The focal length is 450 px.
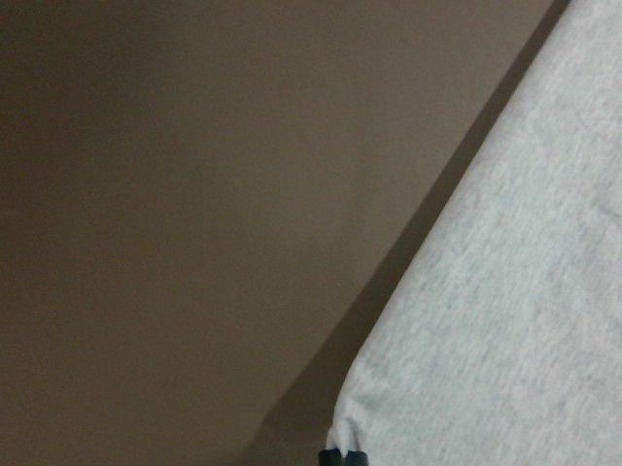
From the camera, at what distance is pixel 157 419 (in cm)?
16.2

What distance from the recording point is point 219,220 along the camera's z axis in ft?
0.554

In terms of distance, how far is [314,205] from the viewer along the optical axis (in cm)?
17.7

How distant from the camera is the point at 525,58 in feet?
0.656

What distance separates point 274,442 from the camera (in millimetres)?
170

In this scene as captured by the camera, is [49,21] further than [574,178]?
No

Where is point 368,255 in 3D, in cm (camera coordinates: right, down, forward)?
(2.3, 0.8, 18.1)

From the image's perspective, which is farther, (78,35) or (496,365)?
(496,365)

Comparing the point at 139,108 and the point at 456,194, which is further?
the point at 456,194

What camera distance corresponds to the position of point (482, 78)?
194mm

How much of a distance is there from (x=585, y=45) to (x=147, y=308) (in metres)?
0.218

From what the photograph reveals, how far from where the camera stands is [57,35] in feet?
0.522

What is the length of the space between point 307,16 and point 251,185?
71 millimetres

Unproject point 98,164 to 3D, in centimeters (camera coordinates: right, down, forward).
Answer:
(-7.6, -2.5, 16.1)

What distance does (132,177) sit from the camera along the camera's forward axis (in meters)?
0.163

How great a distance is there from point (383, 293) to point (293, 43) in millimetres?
105

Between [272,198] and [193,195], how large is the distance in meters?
0.029

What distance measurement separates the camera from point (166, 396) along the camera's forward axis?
163mm

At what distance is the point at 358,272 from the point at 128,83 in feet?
0.363

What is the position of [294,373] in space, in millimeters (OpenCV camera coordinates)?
(-6, 53, 173)

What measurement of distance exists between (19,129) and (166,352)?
9.3cm
